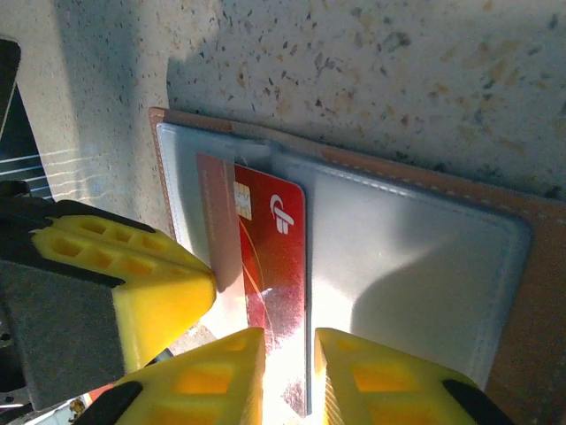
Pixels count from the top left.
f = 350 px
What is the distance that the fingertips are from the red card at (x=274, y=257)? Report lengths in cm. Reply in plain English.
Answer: Distance from the fingertips to the red card at (x=274, y=257): 2.5 centimetres.
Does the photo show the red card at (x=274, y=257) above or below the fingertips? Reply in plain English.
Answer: In the photo, the red card at (x=274, y=257) is above the fingertips.
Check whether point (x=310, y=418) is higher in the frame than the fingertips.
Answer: No.
